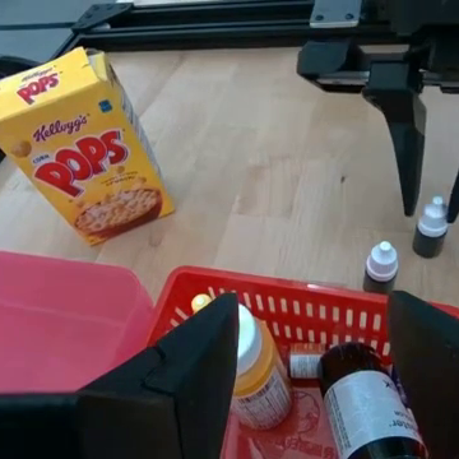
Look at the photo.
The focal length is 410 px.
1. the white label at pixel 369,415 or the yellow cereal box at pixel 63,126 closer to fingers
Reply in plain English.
It's the white label.
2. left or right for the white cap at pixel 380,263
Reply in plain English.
Right, no doubt.
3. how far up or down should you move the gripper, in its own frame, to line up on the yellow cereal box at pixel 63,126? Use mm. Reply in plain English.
Go 32 mm up.
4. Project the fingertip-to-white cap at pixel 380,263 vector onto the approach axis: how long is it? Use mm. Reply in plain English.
113 mm forward.
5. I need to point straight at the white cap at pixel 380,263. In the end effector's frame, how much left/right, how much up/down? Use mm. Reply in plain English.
It's 49 mm right and 38 mm down in the gripper's frame.
